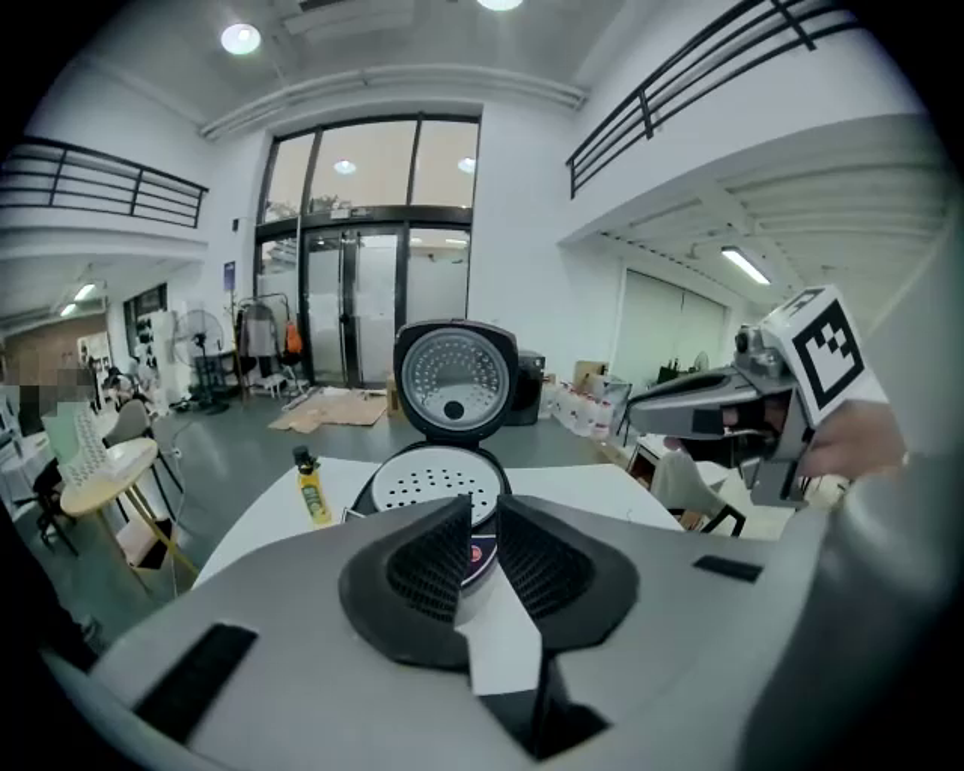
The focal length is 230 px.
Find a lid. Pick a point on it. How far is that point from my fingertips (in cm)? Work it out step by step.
Where the fingertips would meet: at (499, 489), depth ≈ 11.0 cm
Lid: at (457, 371), depth ≈ 47.6 cm
Ahead = object depth - fingertip depth = 47.6 - 11.0 = 36.6 cm
Right of the fingertips ≈ -6.5 cm
Down from the fingertips ≈ -8.3 cm
Distance = √(ahead² + right² + down²) = √(36.6² + (-6.5)² + (-8.3)²) = 38.1 cm
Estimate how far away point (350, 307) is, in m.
2.93
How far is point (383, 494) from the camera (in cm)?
37.3
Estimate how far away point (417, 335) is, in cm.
43.7
